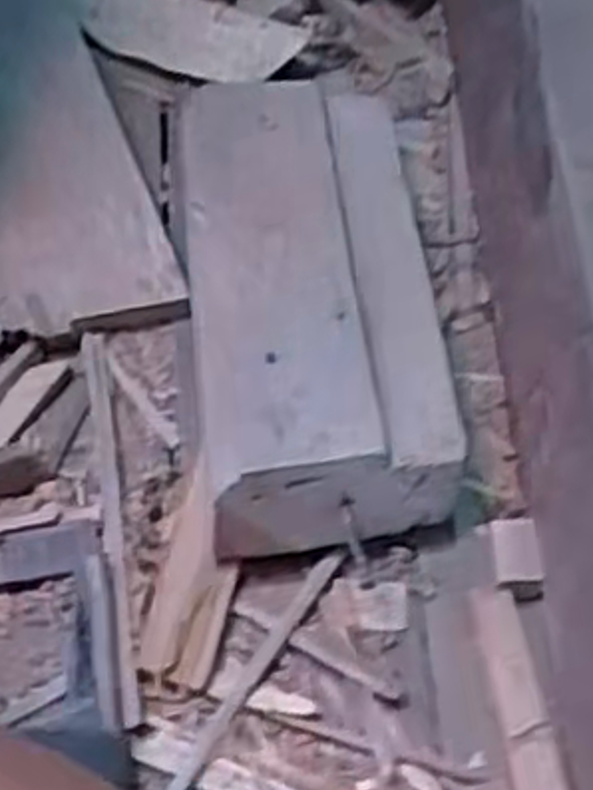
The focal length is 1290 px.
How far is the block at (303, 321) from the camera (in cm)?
60.3
